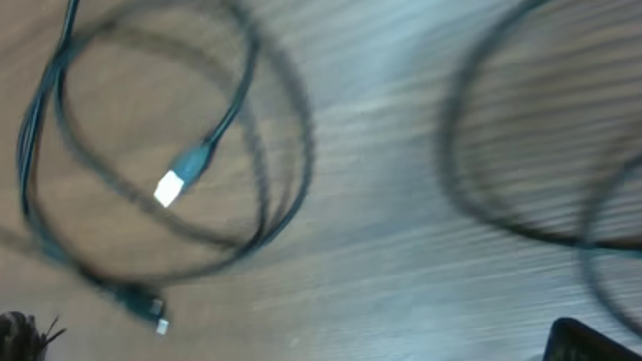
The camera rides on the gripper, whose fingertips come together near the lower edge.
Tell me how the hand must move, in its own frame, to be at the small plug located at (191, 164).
left by 7.0 centimetres, down by 7.7 centimetres and forward by 22.6 centimetres

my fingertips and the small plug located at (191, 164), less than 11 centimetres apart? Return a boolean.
false

